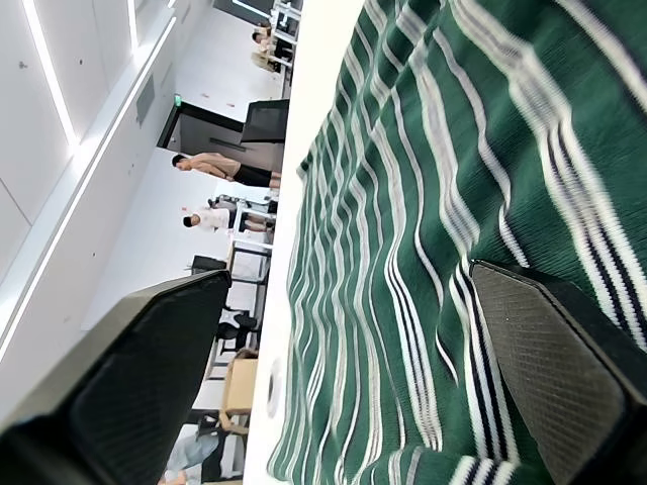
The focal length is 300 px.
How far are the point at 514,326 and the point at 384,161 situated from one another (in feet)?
0.487

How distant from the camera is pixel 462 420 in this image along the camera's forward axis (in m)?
0.102

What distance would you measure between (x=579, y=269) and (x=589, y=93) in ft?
0.169

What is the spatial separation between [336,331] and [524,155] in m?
0.168

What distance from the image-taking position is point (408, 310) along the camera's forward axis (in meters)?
0.146

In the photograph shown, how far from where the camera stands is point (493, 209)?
0.111m

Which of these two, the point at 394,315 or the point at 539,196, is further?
the point at 394,315

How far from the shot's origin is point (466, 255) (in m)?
0.118

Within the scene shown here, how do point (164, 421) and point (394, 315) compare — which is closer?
point (164, 421)

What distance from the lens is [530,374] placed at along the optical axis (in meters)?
0.071

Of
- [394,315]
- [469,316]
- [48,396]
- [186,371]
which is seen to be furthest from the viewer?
[394,315]

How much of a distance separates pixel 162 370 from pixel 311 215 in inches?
11.58

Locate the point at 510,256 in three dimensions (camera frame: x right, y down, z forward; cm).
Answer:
(5.7, -0.1, 10.0)

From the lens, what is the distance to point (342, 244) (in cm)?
25.3

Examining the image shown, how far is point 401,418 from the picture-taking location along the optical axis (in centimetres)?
13.8

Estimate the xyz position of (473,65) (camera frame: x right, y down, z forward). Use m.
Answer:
(0.059, -0.084, 0.132)

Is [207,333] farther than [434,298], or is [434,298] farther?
[434,298]

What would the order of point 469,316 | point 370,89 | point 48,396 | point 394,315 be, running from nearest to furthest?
point 48,396 → point 469,316 → point 394,315 → point 370,89

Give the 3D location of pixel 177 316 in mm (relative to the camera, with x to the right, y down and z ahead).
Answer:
(-37, 13, 71)

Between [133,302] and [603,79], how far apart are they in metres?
0.135

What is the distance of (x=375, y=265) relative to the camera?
0.185 metres

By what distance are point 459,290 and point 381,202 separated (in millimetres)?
95

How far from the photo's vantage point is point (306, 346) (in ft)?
0.935
